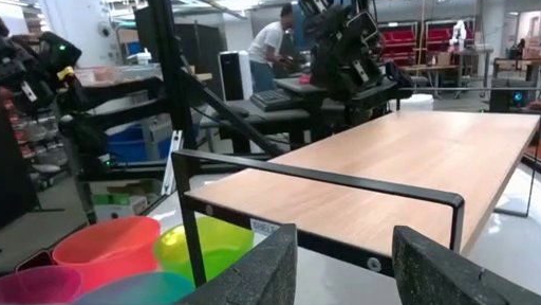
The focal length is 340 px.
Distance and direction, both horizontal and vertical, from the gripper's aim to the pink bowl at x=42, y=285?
Jog 30.6 centimeters to the left and 18.2 centimeters down.
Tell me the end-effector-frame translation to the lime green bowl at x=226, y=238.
In the end effector's own frame, reaching the lime green bowl at x=226, y=238 takes a move of 12.0 centimeters to the left, 16.6 centimeters down and 28.5 centimeters forward.
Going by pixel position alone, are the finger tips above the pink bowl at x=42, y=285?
Yes.
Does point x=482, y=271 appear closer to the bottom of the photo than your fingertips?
Yes.
